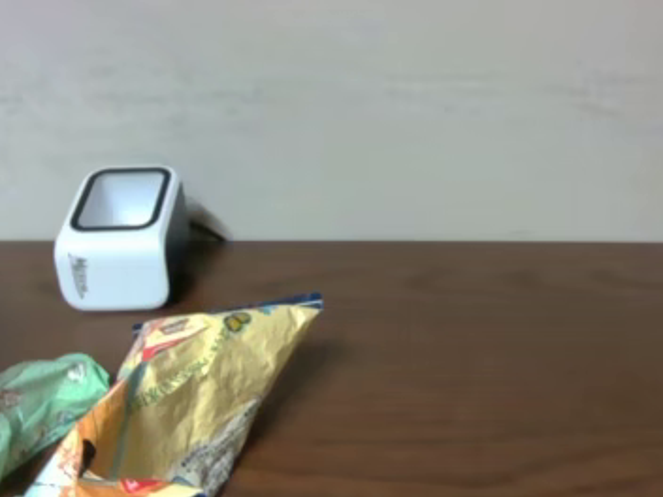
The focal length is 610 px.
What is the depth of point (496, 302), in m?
0.494
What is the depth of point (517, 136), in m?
0.556
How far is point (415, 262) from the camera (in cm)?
56.1
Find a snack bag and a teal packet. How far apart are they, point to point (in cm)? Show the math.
Snack bag: at (177, 396), depth: about 33.3 cm
Teal packet: at (21, 411), depth: about 34.1 cm
Offset across the image: about 9.1 cm
Depth offset = 34.1 - 33.3 = 0.8 cm
Straight-line distance = sqrt(offset across the image^2 + depth offset^2) = sqrt(9.1^2 + 0.8^2) = 9.1 cm
